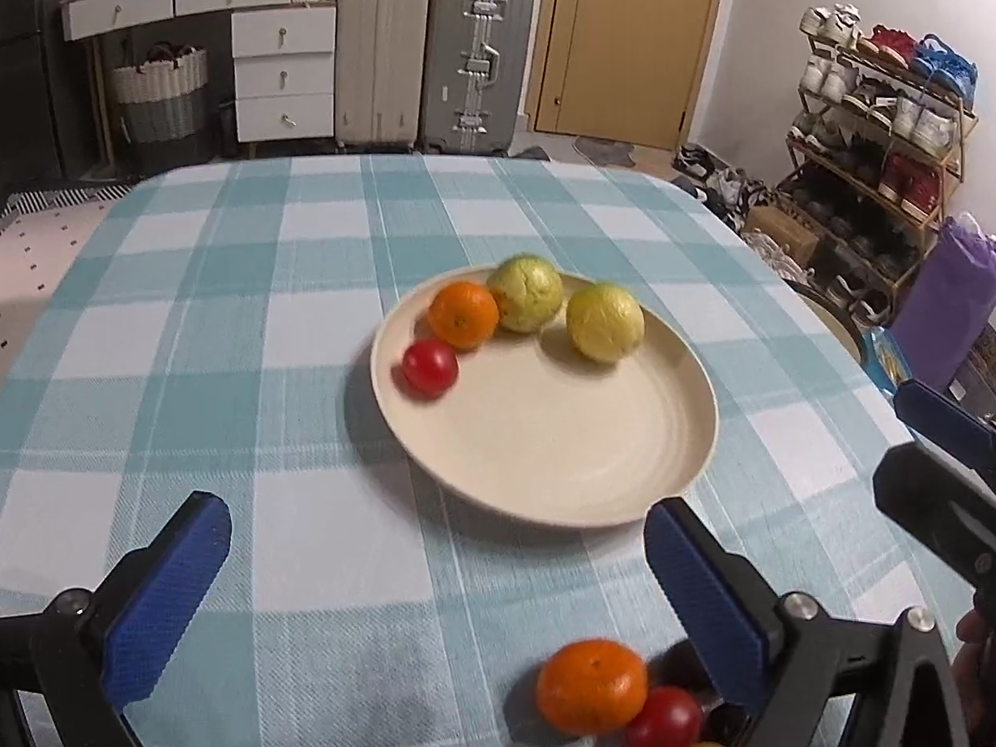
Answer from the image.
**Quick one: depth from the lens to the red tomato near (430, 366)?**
approx. 28 cm

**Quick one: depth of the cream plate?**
approx. 28 cm

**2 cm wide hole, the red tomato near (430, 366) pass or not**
nope

